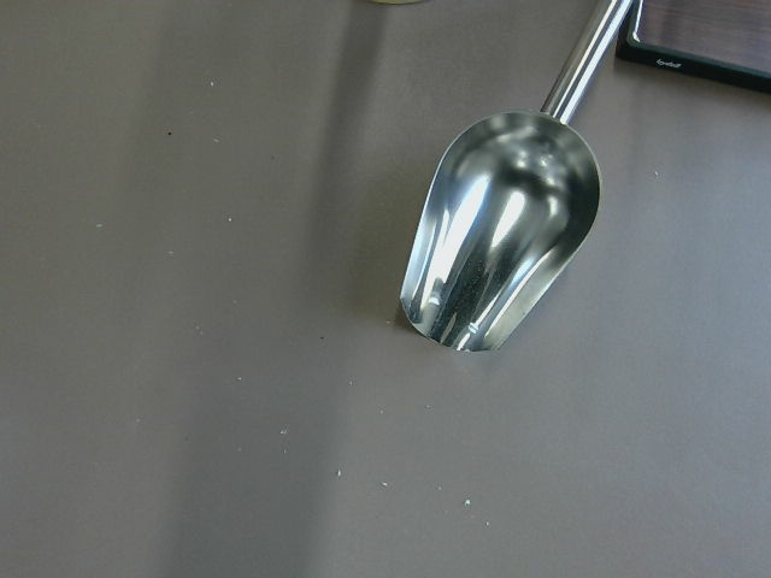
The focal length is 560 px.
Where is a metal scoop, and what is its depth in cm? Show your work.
Location: (512, 201)
Endpoints: (452, 144), (598, 192)
Apparent span = sqrt((598 - 452)^2 + (192 - 144)^2) = 154 px
Physical span: about 9.1 cm
Distance = focal length * physical span / apparent span = 560 * 9.1 / 154 = 33.1 cm
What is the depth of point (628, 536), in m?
0.347
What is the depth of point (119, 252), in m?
0.361
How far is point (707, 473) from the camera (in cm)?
35.3
